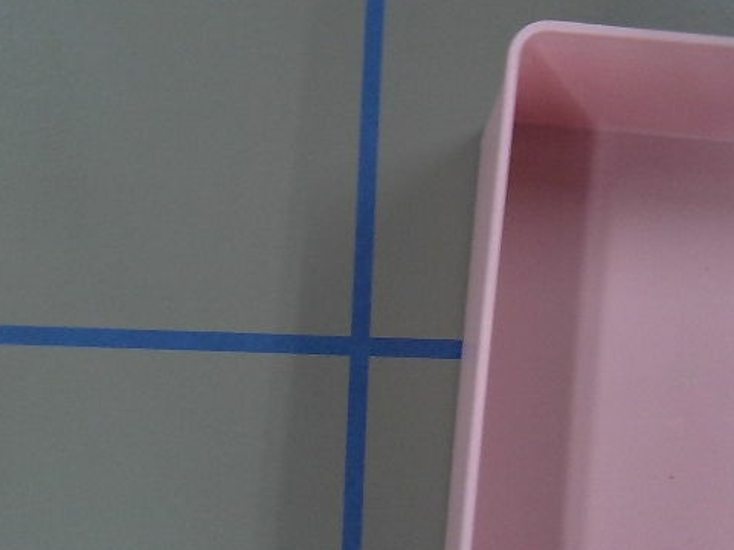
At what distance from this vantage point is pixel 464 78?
0.378 meters

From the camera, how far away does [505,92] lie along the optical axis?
27.4cm

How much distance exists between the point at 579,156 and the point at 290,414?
20.2 centimetres

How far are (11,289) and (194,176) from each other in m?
0.113

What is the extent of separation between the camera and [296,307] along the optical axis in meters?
0.369

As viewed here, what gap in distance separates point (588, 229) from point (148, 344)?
9.29 inches

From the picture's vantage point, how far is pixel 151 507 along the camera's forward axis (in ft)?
1.188

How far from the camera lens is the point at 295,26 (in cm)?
37.8

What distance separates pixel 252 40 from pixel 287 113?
0.044 m

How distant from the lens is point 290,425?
1.200 feet

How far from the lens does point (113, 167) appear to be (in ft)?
1.219

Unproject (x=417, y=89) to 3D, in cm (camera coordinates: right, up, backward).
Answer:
(2.7, 9.9, -37.7)

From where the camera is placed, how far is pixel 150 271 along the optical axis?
0.369 m

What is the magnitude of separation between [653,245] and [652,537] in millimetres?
148

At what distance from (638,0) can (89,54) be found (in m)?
0.296

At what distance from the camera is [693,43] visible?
27.8 centimetres

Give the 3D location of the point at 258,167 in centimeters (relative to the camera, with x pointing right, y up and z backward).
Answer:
(-5.7, 5.7, -37.3)

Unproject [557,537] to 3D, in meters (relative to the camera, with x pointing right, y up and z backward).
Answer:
(0.096, -0.132, -0.363)
